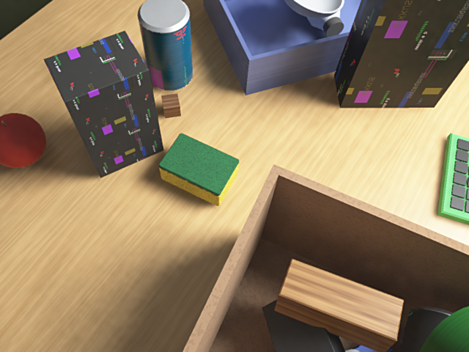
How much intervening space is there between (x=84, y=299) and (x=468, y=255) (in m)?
0.402

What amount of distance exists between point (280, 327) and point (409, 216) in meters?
0.246

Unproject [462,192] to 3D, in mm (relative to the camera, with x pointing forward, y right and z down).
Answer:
(577, 299, 22)

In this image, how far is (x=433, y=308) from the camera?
42.4 cm

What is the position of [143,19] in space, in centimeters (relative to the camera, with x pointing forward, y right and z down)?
(55.2, -11.4, -19.6)

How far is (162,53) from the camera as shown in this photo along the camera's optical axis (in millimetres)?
580

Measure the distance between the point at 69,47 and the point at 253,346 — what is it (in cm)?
51.6

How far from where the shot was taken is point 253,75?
623mm

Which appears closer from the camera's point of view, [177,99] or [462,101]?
[177,99]

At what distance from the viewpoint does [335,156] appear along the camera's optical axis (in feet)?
2.013

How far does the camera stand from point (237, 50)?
0.632m

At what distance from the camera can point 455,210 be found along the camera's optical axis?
0.568m

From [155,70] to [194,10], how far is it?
0.181 metres

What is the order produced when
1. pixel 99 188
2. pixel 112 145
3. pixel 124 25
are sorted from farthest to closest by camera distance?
pixel 124 25, pixel 99 188, pixel 112 145

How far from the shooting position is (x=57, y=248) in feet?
1.755

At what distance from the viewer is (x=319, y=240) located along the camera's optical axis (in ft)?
1.577

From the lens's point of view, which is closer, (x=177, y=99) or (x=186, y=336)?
(x=186, y=336)
